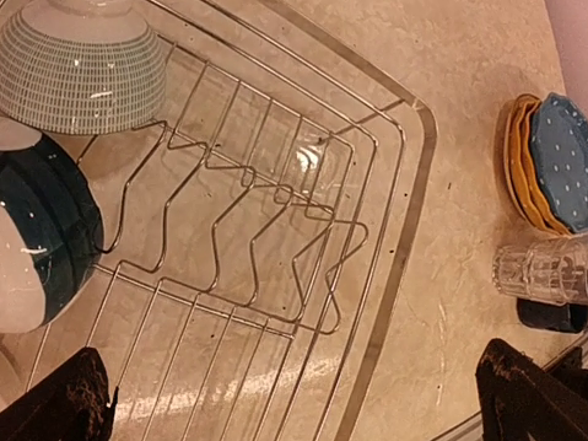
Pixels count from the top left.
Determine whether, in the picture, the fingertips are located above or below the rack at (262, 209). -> below
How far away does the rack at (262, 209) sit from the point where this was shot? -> 14.0 inches
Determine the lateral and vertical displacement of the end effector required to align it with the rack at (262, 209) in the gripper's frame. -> 0.8 inches left and 4.2 inches down
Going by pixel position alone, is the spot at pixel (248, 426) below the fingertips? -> yes
